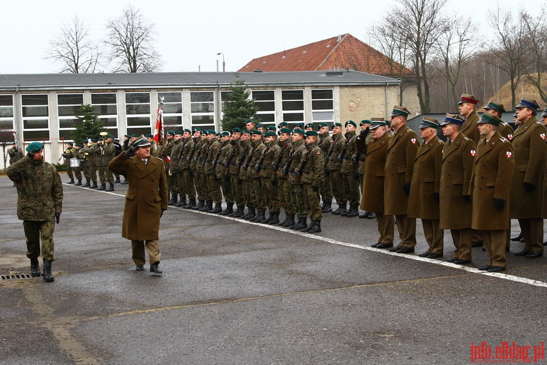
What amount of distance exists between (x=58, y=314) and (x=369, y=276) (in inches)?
148

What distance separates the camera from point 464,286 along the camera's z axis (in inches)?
323

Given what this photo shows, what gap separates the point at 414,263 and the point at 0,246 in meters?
7.39

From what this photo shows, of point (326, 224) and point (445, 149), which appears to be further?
point (326, 224)

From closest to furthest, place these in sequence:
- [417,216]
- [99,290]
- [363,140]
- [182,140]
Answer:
[99,290] < [417,216] < [363,140] < [182,140]

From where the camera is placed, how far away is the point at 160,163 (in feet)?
33.3

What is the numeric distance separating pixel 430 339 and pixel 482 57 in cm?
5642

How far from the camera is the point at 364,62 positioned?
6119 cm

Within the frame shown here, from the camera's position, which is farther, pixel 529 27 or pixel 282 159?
pixel 529 27

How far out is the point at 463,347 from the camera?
5.96 meters

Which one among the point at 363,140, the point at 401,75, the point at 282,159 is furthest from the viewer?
the point at 401,75

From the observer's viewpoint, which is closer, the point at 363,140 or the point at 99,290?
the point at 99,290

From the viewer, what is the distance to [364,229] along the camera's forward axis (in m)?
13.6

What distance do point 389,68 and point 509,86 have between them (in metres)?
22.1

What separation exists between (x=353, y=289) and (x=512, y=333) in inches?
91.0

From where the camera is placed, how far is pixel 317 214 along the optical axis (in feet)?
43.7

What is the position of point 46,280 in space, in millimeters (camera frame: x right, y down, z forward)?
(-2989, 1294, 9422)

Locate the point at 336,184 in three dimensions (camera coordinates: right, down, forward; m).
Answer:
(1.47, 0.05, 16.67)

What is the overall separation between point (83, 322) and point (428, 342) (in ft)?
11.2

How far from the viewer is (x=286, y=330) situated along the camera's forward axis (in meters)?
6.62

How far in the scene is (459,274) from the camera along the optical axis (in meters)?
8.97

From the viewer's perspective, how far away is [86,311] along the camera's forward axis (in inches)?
303

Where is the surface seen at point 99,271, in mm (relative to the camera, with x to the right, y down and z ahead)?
(-2450, 1246, 10070)
